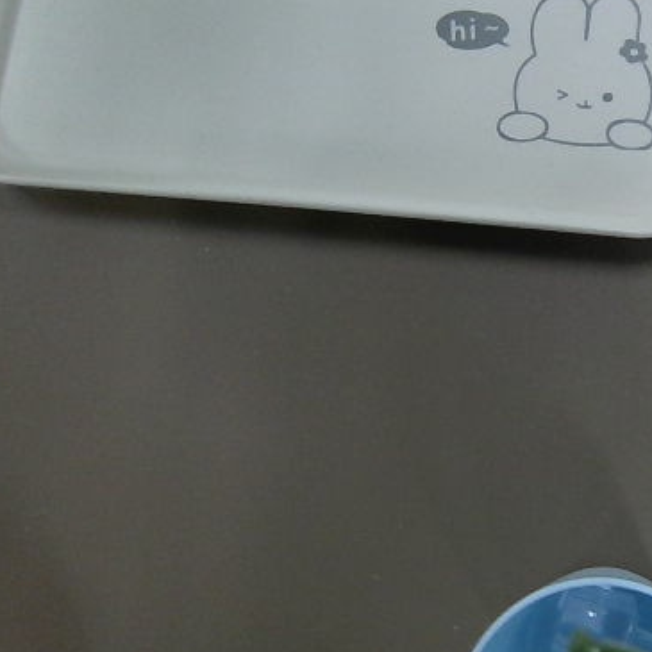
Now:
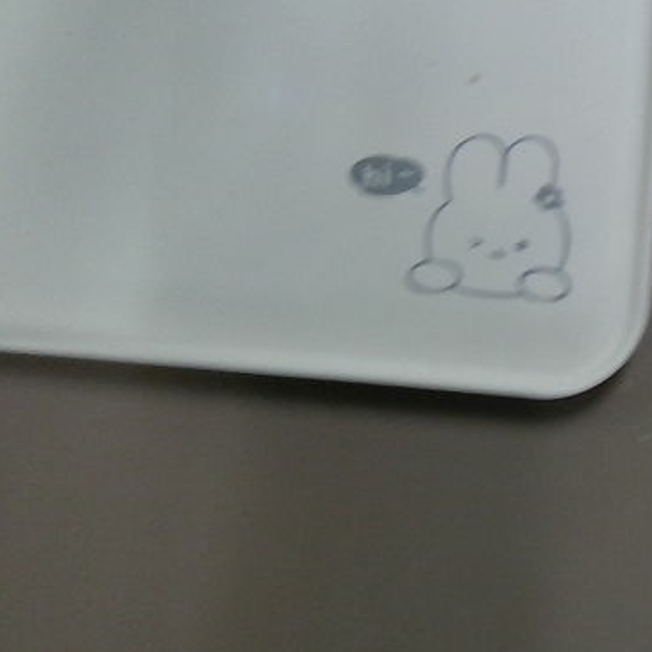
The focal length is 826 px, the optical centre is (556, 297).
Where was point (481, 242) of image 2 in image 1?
[567, 94]
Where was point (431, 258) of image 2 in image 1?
[518, 109]
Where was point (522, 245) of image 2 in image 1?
[608, 97]
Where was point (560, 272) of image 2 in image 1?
[646, 122]
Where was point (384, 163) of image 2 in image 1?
[468, 18]
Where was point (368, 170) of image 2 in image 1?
[453, 25]
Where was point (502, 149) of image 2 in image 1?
[586, 4]
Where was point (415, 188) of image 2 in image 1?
[500, 43]
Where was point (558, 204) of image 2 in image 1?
[642, 58]
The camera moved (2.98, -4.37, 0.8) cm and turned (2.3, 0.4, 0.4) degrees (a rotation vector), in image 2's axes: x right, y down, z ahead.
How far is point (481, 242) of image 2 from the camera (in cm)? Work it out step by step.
In image 1: (567, 94)
Lens distortion: small
Without the rotation = (567, 94) rotated by (-2.3, -0.4, -0.4) degrees = (560, 129)
Parallax in y = 129 - 242 = -113 px
Pixels from centre = 129 - 297 = -168 px
Depth = (focal length * move down - pixels from centre * move ahead) / parallax = (826 * (-4.37) - (-168) * 0.8) / (-113) = (-3609.62 - (-134.4)) / (-113) = -3475.22 / (-113) = 30.8 cm
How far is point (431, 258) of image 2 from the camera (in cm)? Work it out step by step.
In image 1: (518, 109)
Lens distortion: small
Without the rotation = (518, 109) rotated by (-2.3, -0.4, -0.4) degrees = (511, 144)
Parallax in y = 144 - 258 = -114 px
Pixels from centre = 144 - 297 = -153 px
Depth = (focal length * move down - pixels from centre * move ahead) / parallax = (826 * (-4.37) - (-153) * 0.8) / (-114) = (-3609.62 - (-122.4)) / (-114) = -3487.22 / (-114) = 30.6 cm
